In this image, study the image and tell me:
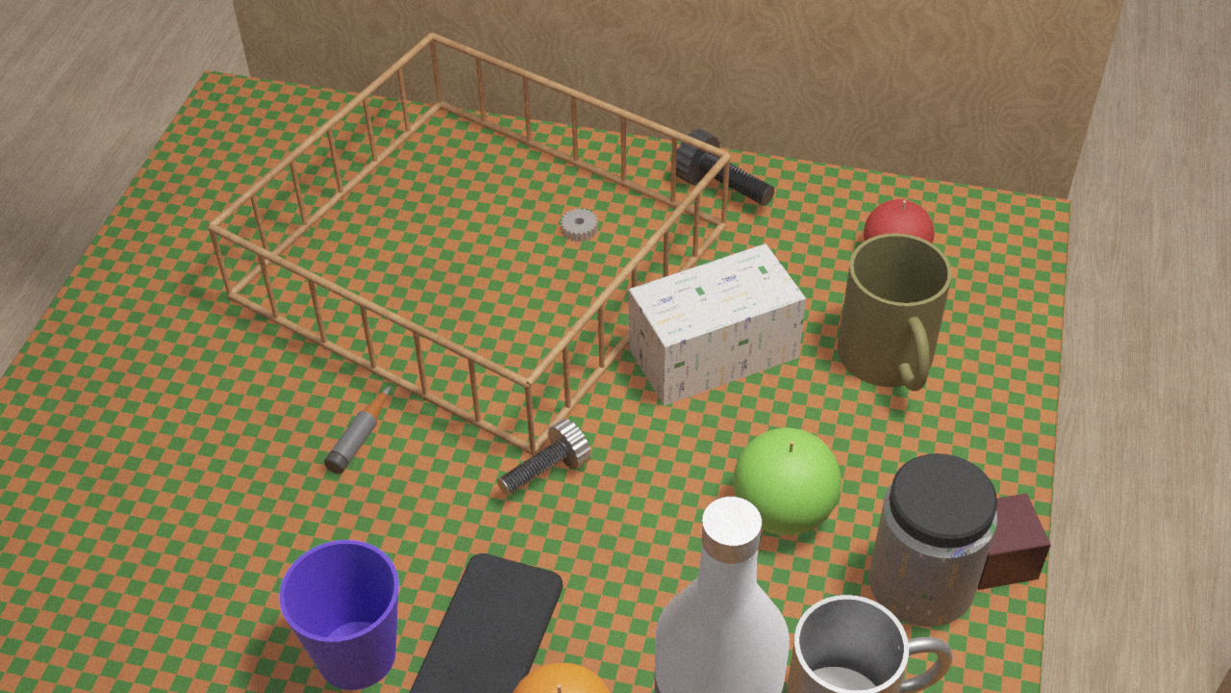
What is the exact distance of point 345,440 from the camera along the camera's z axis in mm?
1176

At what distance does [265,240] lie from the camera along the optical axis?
1.306m

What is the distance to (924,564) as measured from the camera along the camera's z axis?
40.16 inches

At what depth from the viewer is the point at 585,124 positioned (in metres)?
1.575

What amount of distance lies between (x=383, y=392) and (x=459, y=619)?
0.724ft

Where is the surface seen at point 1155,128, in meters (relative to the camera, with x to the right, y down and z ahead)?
(0.958, -0.386, 2.701)

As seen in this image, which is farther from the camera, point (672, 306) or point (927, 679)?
point (672, 306)

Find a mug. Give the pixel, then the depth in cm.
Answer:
(859, 651), 103.4 cm

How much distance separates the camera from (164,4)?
297.3 centimetres

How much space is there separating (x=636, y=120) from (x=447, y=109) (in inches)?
8.94

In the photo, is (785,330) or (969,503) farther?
(785,330)

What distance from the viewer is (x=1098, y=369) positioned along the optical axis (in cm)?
233.1

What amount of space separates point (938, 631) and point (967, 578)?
2.41 inches

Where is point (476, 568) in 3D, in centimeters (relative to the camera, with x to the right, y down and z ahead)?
(-10.1, 16.1, 110.8)

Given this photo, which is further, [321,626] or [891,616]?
[321,626]

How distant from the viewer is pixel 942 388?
4.025 feet

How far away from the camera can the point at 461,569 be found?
3.665 feet

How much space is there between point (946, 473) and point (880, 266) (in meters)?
0.250

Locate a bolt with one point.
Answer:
[559,450]
